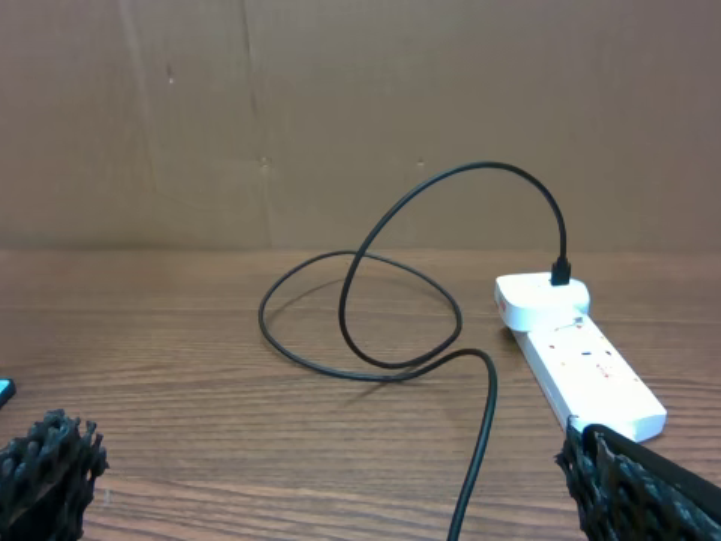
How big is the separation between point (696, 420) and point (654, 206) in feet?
1.026

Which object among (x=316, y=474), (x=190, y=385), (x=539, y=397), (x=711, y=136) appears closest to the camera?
(x=316, y=474)

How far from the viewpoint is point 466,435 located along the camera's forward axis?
1.116ft

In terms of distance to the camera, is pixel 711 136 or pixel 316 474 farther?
pixel 711 136

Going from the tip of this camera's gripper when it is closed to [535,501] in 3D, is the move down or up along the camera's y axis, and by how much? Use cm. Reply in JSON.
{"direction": "down", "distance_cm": 10.2}

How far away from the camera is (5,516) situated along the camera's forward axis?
68mm

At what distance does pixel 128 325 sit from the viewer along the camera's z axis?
1.584 feet

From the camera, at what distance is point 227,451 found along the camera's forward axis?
331 millimetres

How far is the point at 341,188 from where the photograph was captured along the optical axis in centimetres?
60.1

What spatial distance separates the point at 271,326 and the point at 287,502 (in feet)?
0.663

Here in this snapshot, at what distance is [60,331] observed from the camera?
1.560ft

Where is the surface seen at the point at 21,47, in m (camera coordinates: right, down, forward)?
(-0.404, -0.266, 0.558)

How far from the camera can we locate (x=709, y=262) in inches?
22.06

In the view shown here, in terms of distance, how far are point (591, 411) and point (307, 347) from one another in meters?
0.230

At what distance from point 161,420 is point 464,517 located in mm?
225

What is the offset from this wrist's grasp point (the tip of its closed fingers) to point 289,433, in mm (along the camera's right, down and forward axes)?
(-47, 81, 250)

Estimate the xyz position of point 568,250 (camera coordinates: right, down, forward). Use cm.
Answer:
(25.4, -2.5, 60.7)

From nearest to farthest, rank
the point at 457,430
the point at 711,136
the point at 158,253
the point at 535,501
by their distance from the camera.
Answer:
1. the point at 535,501
2. the point at 457,430
3. the point at 711,136
4. the point at 158,253

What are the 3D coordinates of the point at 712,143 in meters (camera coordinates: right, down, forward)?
(0.384, -0.139, 0.543)

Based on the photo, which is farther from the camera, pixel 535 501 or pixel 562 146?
pixel 562 146

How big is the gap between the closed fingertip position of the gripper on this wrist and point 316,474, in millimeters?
240

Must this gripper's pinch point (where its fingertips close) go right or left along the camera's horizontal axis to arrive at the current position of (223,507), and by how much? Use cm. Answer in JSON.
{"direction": "left", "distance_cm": 7.9}

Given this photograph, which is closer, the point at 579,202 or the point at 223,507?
the point at 223,507

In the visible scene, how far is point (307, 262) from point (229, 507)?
0.335 meters

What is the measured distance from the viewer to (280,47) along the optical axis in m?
0.535

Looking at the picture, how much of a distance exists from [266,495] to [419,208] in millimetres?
396

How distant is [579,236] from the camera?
0.602 metres
